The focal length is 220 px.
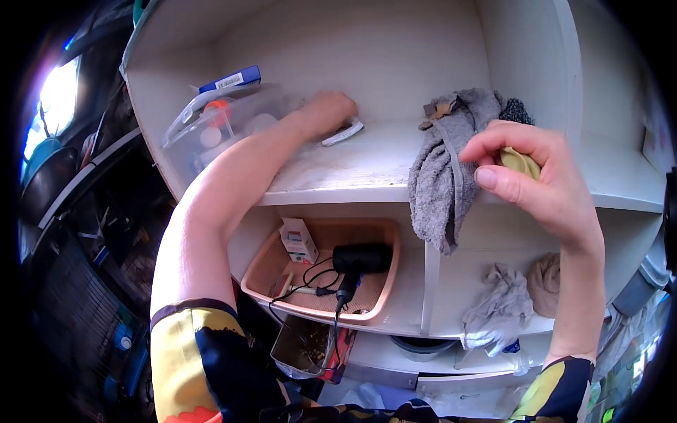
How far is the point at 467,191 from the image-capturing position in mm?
162

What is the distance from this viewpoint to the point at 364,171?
236mm

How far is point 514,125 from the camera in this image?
109mm

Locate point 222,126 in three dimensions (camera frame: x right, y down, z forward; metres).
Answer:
(-0.188, -0.139, 0.257)

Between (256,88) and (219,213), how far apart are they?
254 mm

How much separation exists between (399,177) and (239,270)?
480 mm

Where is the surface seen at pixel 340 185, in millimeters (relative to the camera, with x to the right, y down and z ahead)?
(-10, -36, 223)

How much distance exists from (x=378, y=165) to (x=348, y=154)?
0.068 m

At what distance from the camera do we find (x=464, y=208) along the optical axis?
0.168 metres

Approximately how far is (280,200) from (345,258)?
1.087 feet

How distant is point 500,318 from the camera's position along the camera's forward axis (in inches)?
13.70

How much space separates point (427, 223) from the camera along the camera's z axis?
177 mm

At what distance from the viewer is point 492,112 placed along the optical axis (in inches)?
6.91

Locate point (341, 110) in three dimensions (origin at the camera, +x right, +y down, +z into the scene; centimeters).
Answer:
(-1.5, -18.7, 33.6)

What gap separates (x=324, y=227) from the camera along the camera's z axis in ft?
2.118

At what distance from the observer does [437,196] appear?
0.168 meters

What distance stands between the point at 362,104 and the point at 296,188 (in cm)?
28.3
